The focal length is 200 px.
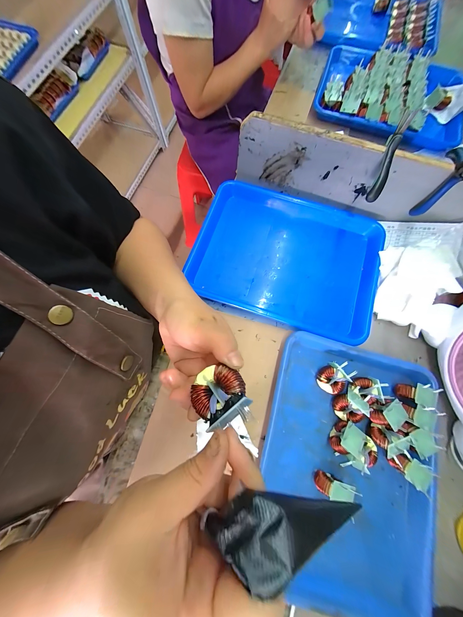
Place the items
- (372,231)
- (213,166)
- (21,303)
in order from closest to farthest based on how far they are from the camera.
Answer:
(21,303) < (372,231) < (213,166)

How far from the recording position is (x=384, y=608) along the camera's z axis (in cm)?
25.5

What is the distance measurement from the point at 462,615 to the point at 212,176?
1.072 m

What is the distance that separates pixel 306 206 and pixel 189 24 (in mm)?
452

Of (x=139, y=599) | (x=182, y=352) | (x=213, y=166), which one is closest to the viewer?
(x=139, y=599)

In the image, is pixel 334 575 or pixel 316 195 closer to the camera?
pixel 334 575

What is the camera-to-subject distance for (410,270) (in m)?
0.336

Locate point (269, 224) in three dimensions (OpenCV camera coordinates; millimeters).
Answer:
(80, -175, 421)

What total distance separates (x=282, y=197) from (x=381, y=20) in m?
0.744

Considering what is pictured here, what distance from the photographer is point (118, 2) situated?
839 mm

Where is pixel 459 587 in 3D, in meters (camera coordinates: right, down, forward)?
(0.311, 0.380, 0.276)

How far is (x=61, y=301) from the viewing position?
163 mm

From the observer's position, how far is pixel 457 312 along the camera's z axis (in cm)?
31.7

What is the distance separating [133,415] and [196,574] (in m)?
0.273

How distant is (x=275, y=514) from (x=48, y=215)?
235 mm

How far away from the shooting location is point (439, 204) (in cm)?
34.4

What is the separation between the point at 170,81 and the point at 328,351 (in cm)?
80.4

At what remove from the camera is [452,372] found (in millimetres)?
302

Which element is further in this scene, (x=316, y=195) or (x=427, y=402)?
(x=316, y=195)

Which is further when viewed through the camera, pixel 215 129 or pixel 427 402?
pixel 215 129

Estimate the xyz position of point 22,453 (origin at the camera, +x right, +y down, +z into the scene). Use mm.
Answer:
(-163, 113, 158)

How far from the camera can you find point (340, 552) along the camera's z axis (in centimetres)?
28.1

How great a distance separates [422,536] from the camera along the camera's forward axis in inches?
11.01
